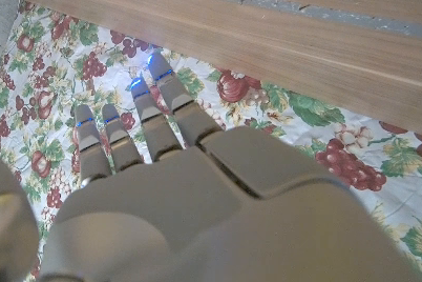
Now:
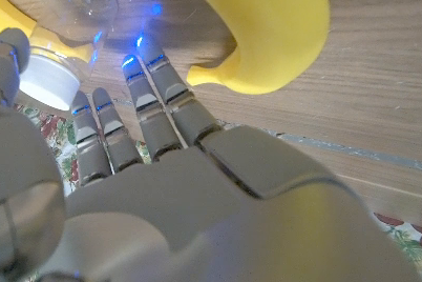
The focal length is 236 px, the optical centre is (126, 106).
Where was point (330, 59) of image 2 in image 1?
out of view
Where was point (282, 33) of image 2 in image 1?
out of view
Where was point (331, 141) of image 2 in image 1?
[360, 11]
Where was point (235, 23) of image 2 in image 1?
out of view
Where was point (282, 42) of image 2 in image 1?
out of view
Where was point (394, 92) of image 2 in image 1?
out of view
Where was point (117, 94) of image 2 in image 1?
out of view
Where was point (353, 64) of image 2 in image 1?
out of view
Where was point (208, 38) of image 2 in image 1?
out of view
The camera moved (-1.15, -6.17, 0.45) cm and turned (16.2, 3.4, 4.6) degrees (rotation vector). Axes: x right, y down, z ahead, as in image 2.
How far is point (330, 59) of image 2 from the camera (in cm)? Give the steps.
Same point in image 1: out of view, so can't triangulate
Estimated depth ≈ 14.2 cm
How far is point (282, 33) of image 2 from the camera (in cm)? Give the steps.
Same point in image 1: out of view, so can't triangulate
Estimated depth ≈ 9.9 cm
